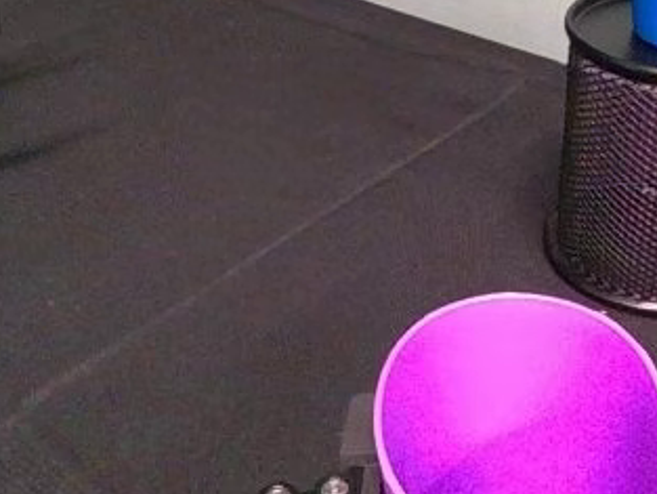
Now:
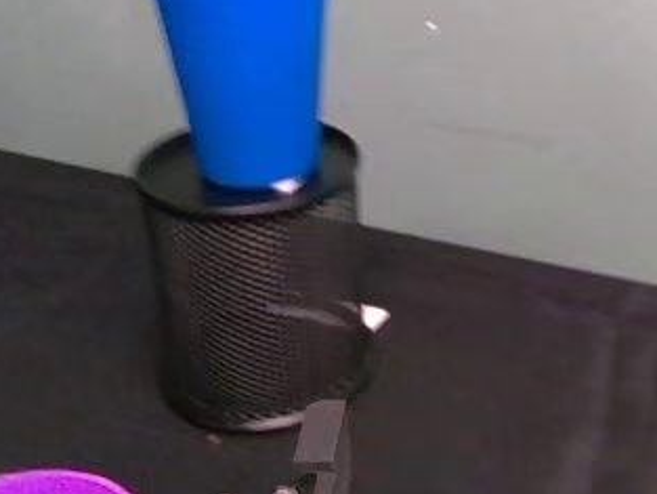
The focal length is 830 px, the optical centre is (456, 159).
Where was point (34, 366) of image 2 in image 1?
[419, 206]
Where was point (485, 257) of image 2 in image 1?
out of view
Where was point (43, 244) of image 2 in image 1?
[413, 93]
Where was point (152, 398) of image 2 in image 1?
[535, 257]
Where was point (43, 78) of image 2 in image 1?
out of view
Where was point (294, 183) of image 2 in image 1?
out of view
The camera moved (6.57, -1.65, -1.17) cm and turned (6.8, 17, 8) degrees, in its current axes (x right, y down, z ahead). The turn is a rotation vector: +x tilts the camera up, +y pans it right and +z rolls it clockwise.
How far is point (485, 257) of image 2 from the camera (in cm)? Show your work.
In image 1: out of view, so can't triangulate
Depth by eye ≈ 44.2 cm
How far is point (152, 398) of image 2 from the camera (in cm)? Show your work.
In image 1: (535, 257)
Lens distortion: small
With the camera's turn undone = (535, 257) rotated by (-6.8, -17, -8) degrees = (306, 366)
Shift in x = 306 - 152 = 154 px
Pixels from centre = 306 - 456 = -150 px
Depth = (focal length × move right - pixels from centre × move ahead) / shift = (830 × 6.57 - (-150) × (-1.17)) / 154 = (5453.1 - 175.5) / 154 = 5277.6 / 154 = 34.3 cm
